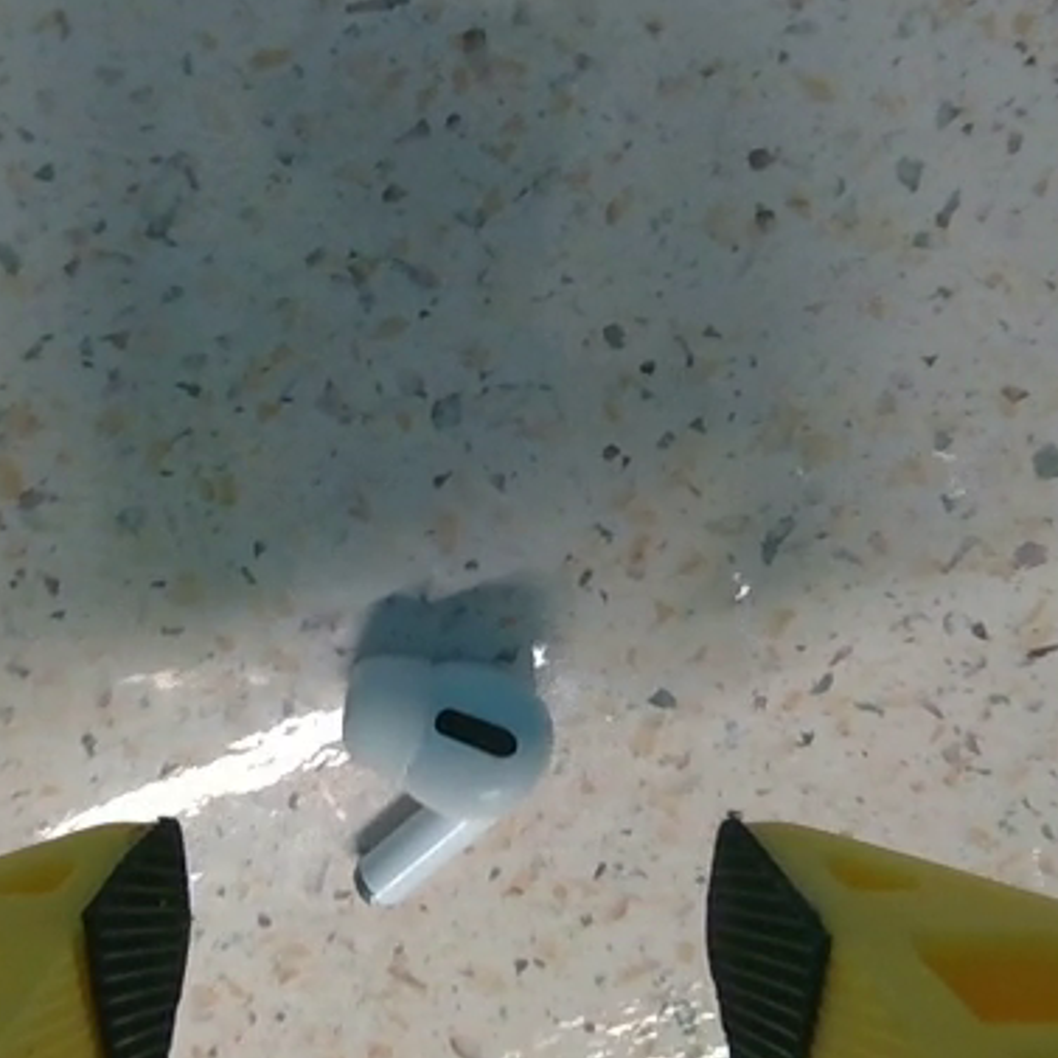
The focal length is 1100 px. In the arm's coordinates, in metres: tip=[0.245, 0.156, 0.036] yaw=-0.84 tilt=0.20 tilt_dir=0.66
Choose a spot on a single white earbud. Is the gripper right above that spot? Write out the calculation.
Single white earbud: at (442, 753)
Going straight down, the gripper lands at: (443, 769)
Offset right in the picture ≈ 0.000 m
Offset up in the picture ≈ 0.001 m
Picture right, in the arm's axes = (cos(yaw), sin(yaw)) = (cos(-0.84), sin(-0.84)) = (0.667, -0.745)
Picture up, in the arm's axes = (-sin(yaw), cos(yaw)) = (0.745, 0.667)
Move = offset right · picture right + offset up · picture up = 0.000 · (0.667, -0.745) + 0.001 · (0.745, 0.667) = (0.001, 0.001) m
Target = tip + move = (0.245, 0.156) + (0.001, 0.001) = (0.246, 0.157) m
Distance to move = √(0.001² + 0.001²) = 0.001 m
Lined up (within 0.02 m)? 0.001 < 0.02, so yes
